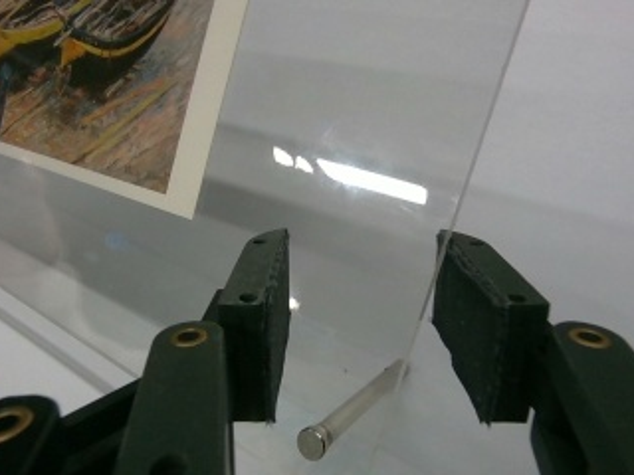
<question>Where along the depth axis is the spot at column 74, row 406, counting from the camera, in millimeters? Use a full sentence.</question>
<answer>Along the camera's viewing axis, the spot at column 74, row 406 is 173 mm out.</answer>
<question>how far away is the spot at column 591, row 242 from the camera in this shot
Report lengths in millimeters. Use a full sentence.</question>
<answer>From where the picture was taken, the spot at column 591, row 242 is about 188 mm away.</answer>
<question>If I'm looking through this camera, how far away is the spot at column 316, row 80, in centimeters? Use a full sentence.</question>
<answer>Measured from the camera, the spot at column 316, row 80 is 31.6 cm away.</answer>
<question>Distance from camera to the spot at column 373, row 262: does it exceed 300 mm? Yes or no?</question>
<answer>No.</answer>
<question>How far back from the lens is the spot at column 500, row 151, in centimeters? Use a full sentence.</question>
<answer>Measured from the camera, the spot at column 500, row 151 is 23.6 cm away.</answer>
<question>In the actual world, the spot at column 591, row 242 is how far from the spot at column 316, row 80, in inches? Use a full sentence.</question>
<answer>As the crow flies, the spot at column 591, row 242 to the spot at column 316, row 80 is 8.4 in.</answer>
